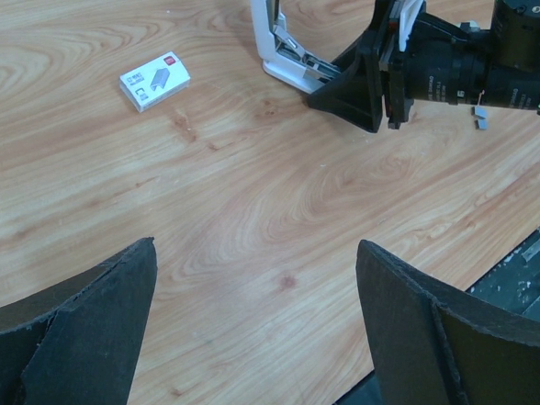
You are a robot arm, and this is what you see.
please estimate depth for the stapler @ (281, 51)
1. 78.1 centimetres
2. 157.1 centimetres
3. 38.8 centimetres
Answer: 3
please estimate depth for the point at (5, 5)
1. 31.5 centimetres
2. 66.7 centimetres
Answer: 1
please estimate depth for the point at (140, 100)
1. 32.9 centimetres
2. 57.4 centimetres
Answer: 1
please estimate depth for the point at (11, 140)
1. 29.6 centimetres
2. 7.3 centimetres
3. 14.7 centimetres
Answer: 1
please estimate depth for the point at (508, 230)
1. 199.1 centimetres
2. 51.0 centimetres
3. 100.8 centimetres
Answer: 2
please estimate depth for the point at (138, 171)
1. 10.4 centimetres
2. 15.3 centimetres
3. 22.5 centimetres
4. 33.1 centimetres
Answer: 4
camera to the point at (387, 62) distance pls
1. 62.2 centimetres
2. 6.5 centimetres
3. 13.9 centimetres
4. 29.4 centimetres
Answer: 4
